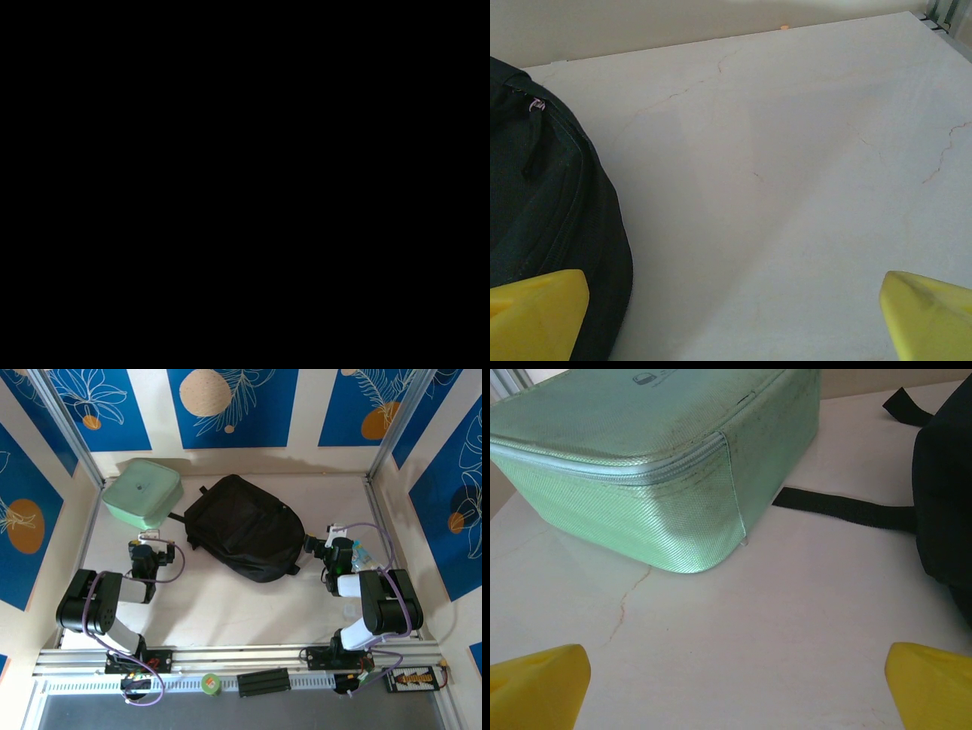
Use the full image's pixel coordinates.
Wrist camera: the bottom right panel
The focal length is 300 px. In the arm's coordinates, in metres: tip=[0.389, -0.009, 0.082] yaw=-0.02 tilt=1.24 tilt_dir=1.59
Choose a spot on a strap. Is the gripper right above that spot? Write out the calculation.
Strap: at (844, 507)
Spot straight below the gripper: (755, 720)
Offset right in the picture: about 0.078 m
Offset up in the picture: about 0.144 m
Picture right, in the arm's axes = (cos(yaw), sin(yaw)) = (cos(-0.02), sin(-0.02)) = (1.000, -0.020)
Picture up, in the arm's axes = (-sin(yaw), cos(yaw)) = (0.020, 1.000)
Move = offset right * picture right + offset up * picture up = 0.078 * (1.000, -0.020) + 0.144 * (0.020, 1.000) = (0.081, 0.142) m
Target = tip + move = (0.389, -0.009) + (0.081, 0.142) = (0.470, 0.133) m
Distance to move = sqrt(0.081^2 + 0.142^2) = 0.163 m
Lined up (within 0.02 m)? 0.163 >= 0.02, so no
